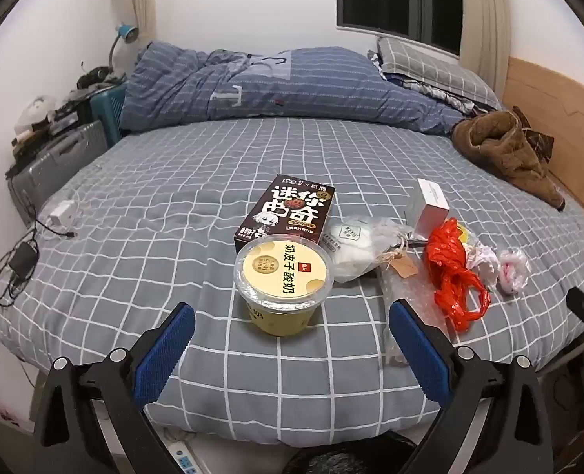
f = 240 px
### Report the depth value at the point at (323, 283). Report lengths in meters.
About 0.195 meters

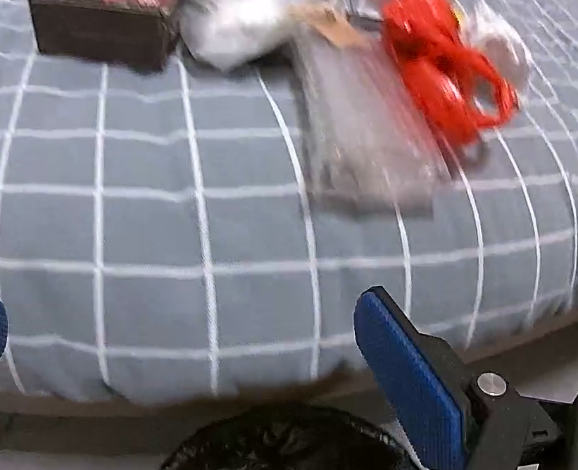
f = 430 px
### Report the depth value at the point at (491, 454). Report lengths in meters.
About 0.061 meters

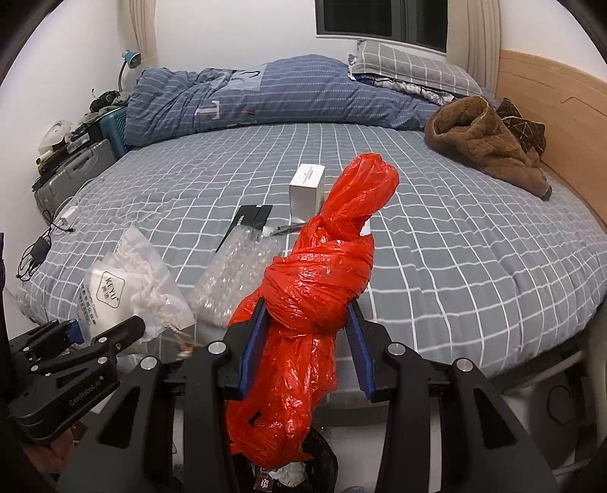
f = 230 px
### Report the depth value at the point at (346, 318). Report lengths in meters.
About 0.107 meters

